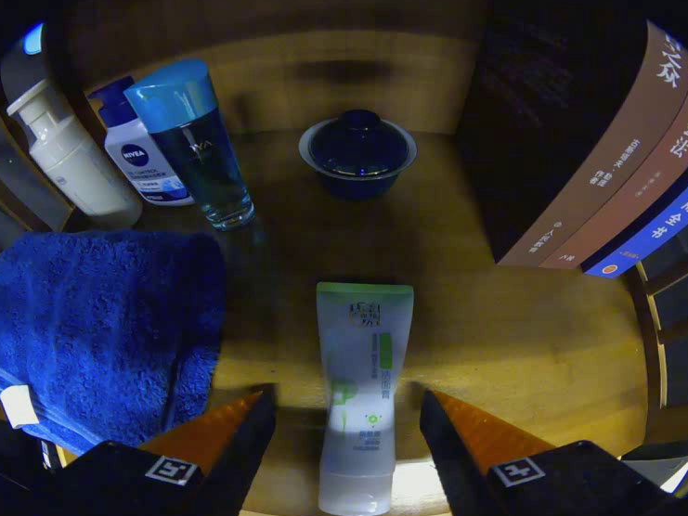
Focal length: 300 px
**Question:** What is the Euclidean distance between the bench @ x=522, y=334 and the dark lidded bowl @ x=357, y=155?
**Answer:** 6.5 inches

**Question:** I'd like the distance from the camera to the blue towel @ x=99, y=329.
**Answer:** 4.3 inches

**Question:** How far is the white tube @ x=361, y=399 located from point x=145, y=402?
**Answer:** 4.3 inches

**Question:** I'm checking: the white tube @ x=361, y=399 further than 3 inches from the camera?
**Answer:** yes

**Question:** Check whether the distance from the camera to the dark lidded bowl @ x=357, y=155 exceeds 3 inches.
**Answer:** yes

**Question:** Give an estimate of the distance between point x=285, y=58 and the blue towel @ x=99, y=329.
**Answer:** 9.9 inches

